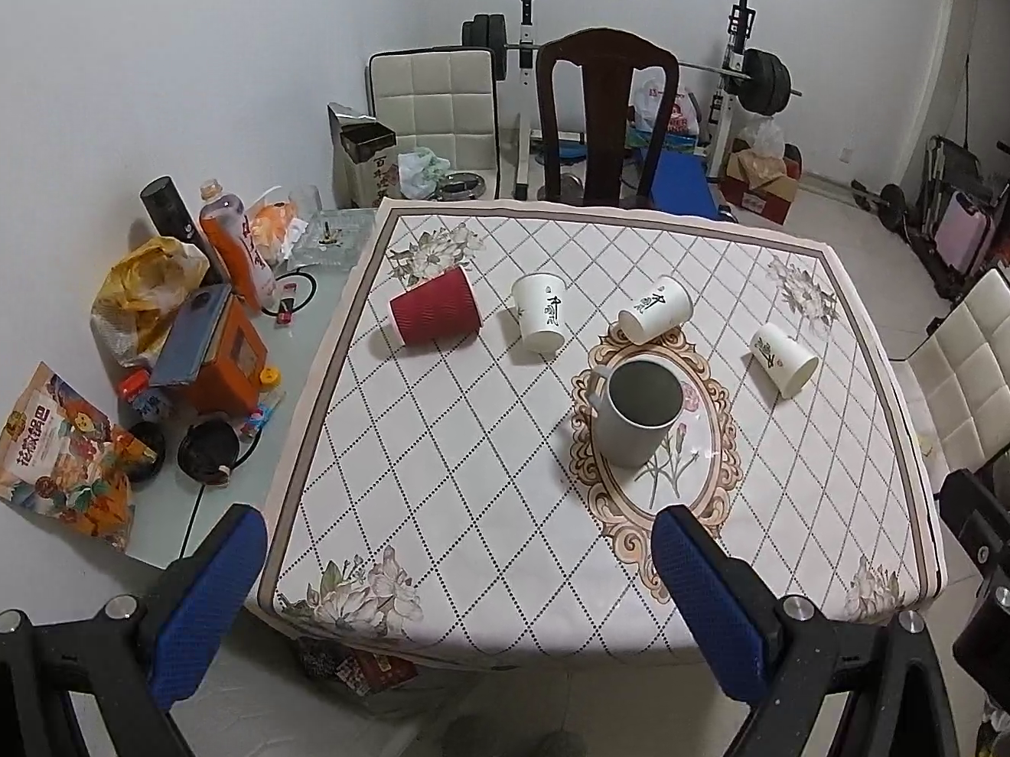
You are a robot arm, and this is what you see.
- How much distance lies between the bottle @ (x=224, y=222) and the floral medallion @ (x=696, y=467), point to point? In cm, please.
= 68.2
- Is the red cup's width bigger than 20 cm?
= no
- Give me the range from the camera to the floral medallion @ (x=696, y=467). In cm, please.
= 48.9
